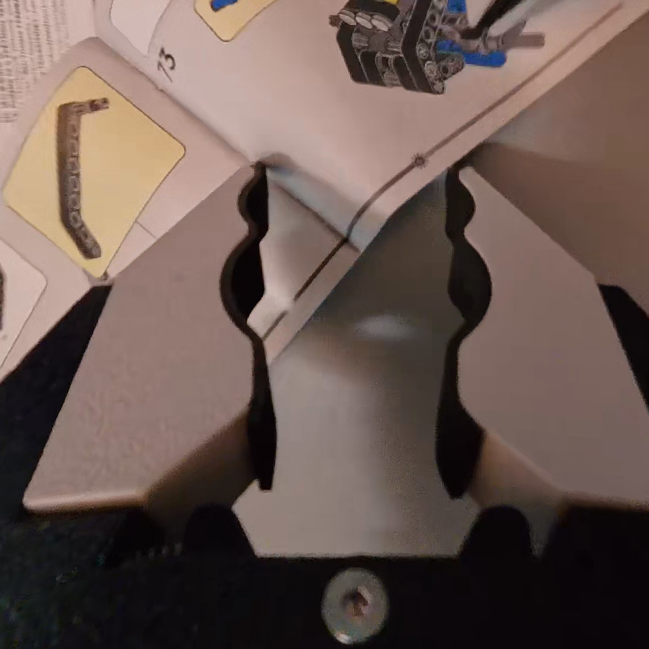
**Question:** Estimate the distance from the camera to the open instruction booklet seen at (308, 84). [centimeters]
**Answer:** about 13.4 centimetres

**Question:** Give an estimate of the distance between pixel (52, 519) and the open instruction booklet seen at (308, 84). [centimeters]
**Answer:** about 11.0 centimetres

**Question:** Need to know the nearer one: pixel (263, 460) or pixel (278, 487).
**Answer:** pixel (263, 460)

**Question:** Measured from the camera, is pixel (124, 68) farther than pixel (487, 61)? Reply YES or NO.
**Answer:** YES

**Question:** what depth is pixel (22, 393) at
[centimeters]
**Answer:** about 8.0 centimetres

**Question:** How do pixel (8, 7) and pixel (52, 519) compare, which is closer to the camera?
**Answer:** pixel (52, 519)

**Question:** I need the actual distance from pixel (8, 7) to pixel (263, 460), not the on-screen one. [centimeters]
**Answer:** about 16.6 centimetres

